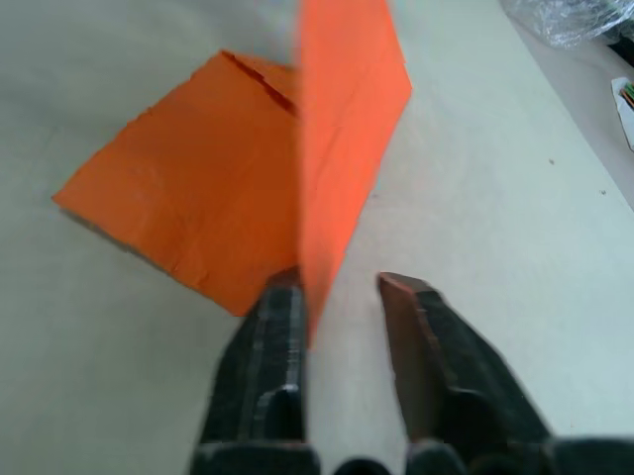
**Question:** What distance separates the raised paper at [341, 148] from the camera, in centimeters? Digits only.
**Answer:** 13.0

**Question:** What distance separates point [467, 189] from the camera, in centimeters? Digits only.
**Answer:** 17.4

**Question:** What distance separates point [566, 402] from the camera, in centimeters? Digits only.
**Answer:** 13.4

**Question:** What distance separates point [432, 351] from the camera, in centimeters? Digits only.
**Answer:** 6.7

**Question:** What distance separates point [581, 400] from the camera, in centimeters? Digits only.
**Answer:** 13.8

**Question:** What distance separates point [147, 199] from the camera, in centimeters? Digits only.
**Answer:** 10.5

